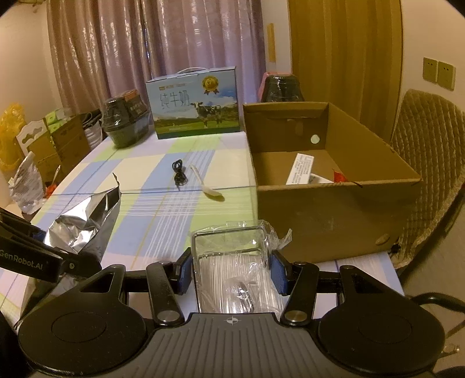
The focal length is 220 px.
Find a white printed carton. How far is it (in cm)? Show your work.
Location: (301, 169)
Opposite edges: (291, 168), (311, 173)
Size in the image = sqrt((311 - 291)**2 + (173 - 168)**2) = 21 px
True size ~ 2.8 cm
Distance from the camera = focal length * true size / size in the image = 220 * 2.8 / 21 = 29.3 cm
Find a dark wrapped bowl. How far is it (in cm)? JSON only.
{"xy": [123, 122], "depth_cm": 59.4}
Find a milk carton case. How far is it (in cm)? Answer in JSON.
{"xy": [195, 102], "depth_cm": 58.7}
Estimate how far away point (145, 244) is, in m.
0.329
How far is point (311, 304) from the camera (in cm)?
6.2
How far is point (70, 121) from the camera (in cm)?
108.0
